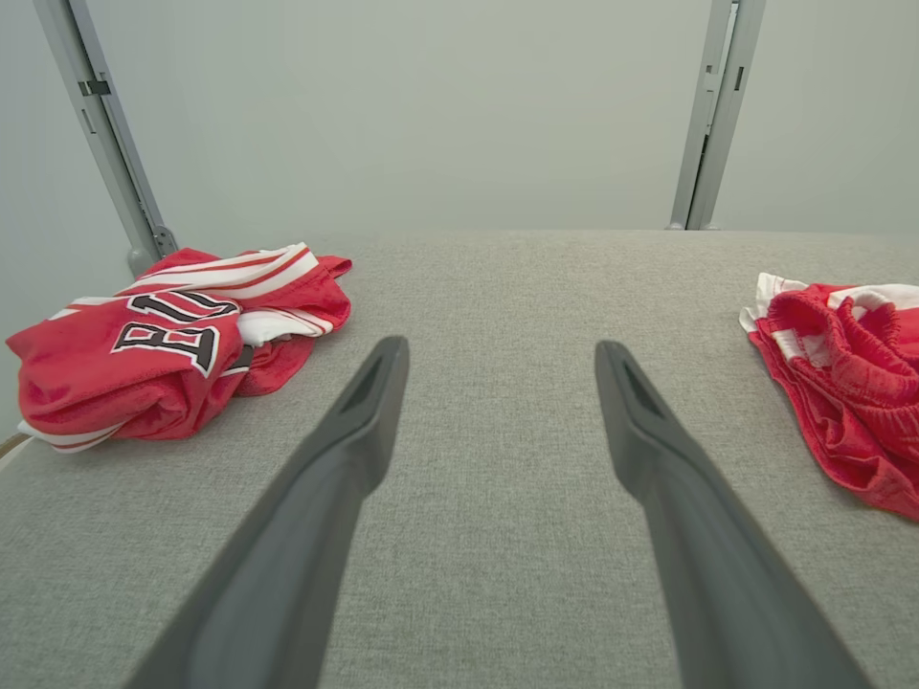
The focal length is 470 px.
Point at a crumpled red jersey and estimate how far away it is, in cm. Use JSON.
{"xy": [172, 336], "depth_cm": 23.8}
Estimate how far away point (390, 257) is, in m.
0.444
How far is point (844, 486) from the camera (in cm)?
21.3
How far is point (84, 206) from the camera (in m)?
0.665
